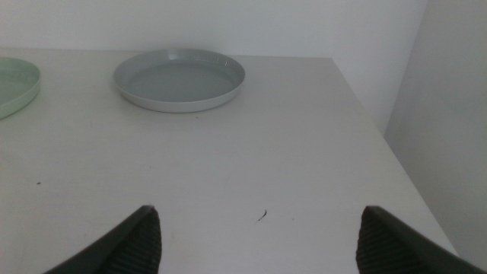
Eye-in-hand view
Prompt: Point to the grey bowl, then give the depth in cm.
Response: column 180, row 78, 53.0 cm

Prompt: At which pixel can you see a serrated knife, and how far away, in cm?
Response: not in view

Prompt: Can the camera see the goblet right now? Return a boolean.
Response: false

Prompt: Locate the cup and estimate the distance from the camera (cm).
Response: no cup visible

